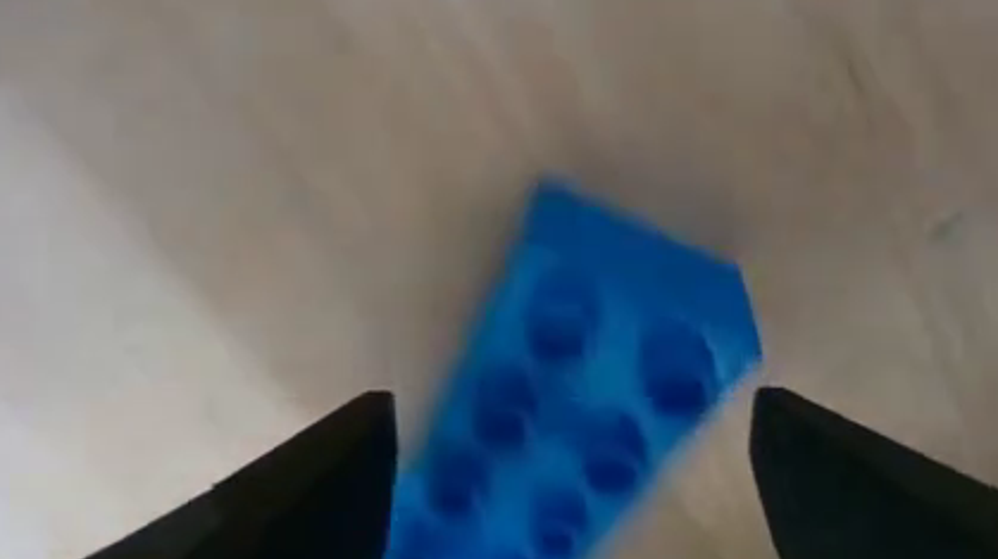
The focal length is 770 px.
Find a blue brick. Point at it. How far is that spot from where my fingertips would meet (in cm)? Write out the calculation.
Where the fingertips would meet: at (583, 435), depth: about 11.0 cm
Blue brick: at (575, 400), depth: about 9.5 cm
Forward = object depth - fingertip depth = 9.5 - 11.0 = -1.5 cm
Right of the fingertips: about -0.2 cm
Down from the fingertips: about -0.7 cm
Distance = sqrt(forward^2 + right^2 + down^2) = sqrt((-1.5)^2 + (-0.2)^2 + (-0.7)^2) = 1.7 cm
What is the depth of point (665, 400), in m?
0.093
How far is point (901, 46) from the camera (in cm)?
8.7
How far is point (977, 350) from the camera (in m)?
0.107
